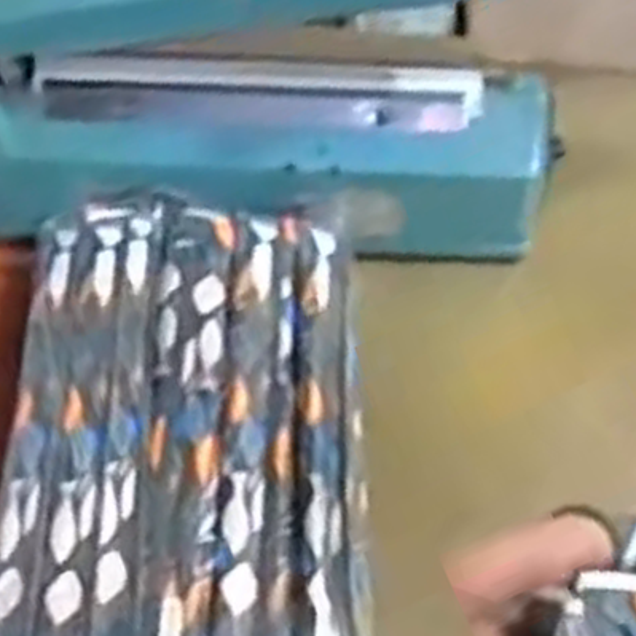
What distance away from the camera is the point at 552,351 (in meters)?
0.811

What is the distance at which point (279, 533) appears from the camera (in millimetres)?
501

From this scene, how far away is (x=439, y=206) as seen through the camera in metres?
0.609

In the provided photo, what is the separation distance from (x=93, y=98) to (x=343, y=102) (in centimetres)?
11.7

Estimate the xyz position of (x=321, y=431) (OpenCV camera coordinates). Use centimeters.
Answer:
(0.1, 4.9, 53.1)

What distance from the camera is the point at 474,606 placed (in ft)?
1.070

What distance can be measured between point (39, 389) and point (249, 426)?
0.094 meters

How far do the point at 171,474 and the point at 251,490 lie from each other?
3.4cm

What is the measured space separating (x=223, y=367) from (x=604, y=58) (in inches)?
13.39

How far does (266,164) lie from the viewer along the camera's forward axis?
1.940 feet

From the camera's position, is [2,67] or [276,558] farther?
[2,67]

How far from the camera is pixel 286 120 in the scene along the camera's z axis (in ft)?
1.910

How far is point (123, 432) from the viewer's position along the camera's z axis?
0.514 metres

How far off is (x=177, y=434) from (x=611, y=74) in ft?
1.266

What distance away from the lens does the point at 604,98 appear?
0.765 meters

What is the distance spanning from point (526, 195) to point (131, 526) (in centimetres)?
25.6

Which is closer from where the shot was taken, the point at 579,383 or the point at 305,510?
the point at 305,510

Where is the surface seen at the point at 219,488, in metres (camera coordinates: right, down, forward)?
(-0.041, 0.070, 0.504)

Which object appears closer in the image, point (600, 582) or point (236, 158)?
point (600, 582)

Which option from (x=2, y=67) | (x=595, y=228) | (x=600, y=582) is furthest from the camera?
(x=595, y=228)

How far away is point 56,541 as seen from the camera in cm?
48.5

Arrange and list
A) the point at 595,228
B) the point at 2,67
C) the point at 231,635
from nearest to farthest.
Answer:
the point at 231,635 → the point at 2,67 → the point at 595,228

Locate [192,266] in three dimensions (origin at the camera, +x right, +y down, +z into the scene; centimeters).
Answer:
(-5.8, -2.4, 56.7)
